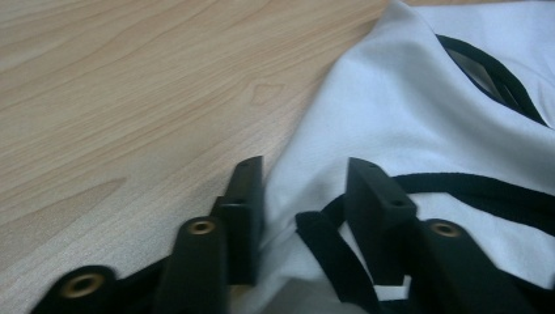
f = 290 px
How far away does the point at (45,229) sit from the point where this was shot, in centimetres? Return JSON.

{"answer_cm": 9.4}

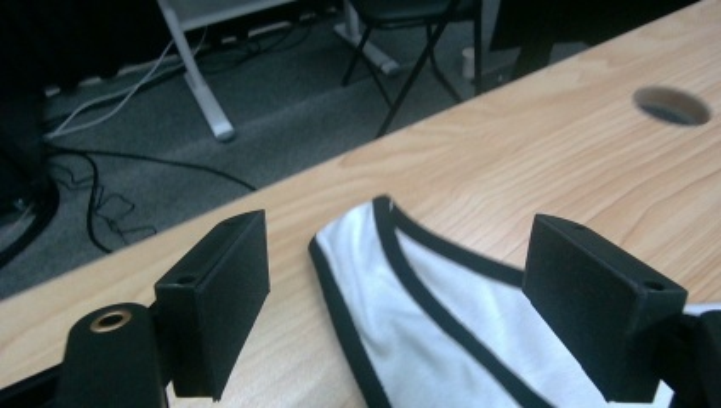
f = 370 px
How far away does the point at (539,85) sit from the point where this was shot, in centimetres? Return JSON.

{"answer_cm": 29.0}

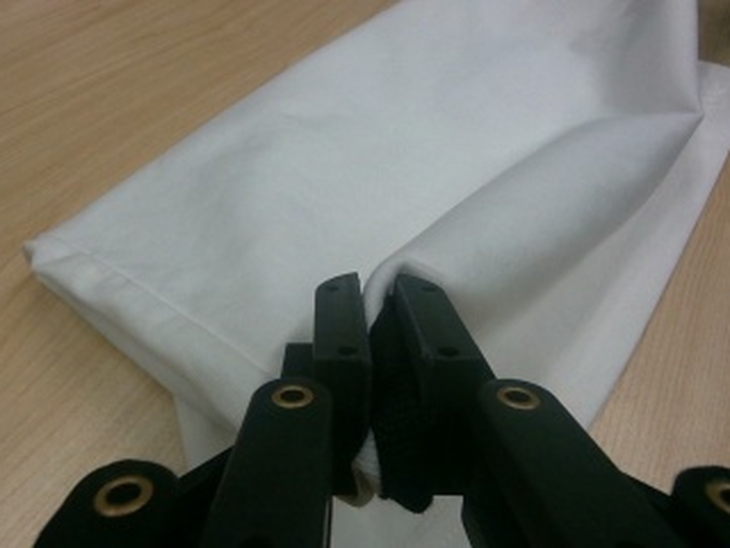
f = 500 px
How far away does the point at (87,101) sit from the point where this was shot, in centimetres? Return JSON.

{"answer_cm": 25.1}

